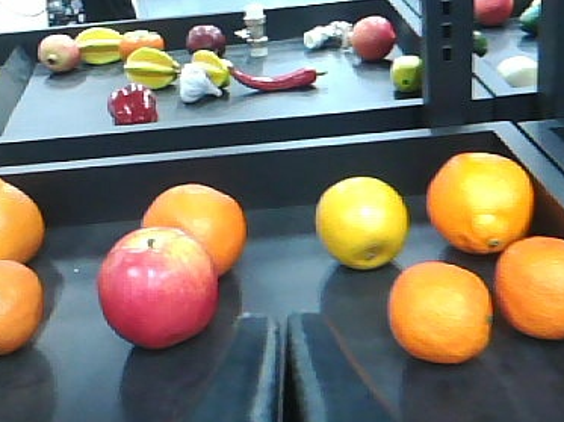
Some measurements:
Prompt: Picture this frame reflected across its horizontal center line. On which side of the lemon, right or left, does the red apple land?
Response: Left

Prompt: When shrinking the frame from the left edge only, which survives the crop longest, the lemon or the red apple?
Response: The lemon

